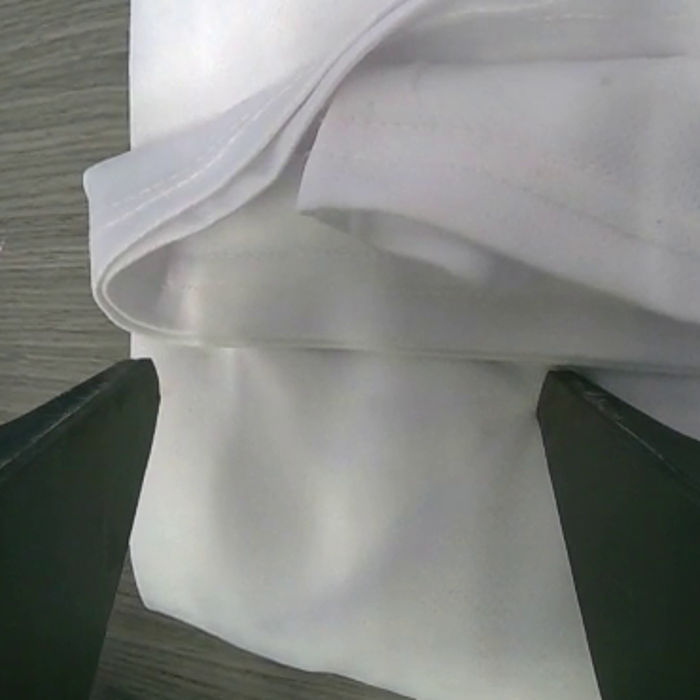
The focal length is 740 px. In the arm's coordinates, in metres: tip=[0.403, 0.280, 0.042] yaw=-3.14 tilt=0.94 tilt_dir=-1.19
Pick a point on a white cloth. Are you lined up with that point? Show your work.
White cloth: pixel (489, 118)
Where the gripper would land if it went straight down: (379, 381)
Offset right in the picture ≈ 0.028 m
Offset up in the picture ≈ 0.053 m
Picture right, in the arm's axes = (cos(yaw), sin(yaw)) = (cos(-3.14), sin(-3.14)) = (-1.000, -0.002)
Picture up, in the arm's axes = (-sin(yaw), cos(yaw)) = (0.002, -1.000)
Move = offset right · picture right + offset up · picture up = 0.028 · (-1.000, -0.002) + 0.053 · (0.002, -1.000) = (-0.028, -0.053) m
New position = tip + move = (0.403, 0.280) + (-0.028, -0.053) = (0.375, 0.227) m
Distance to move = √((-0.028)² + (-0.053)²) = 0.060 m
Lined up (within 0.02 m)? 0.060 ≥ 0.02, so no
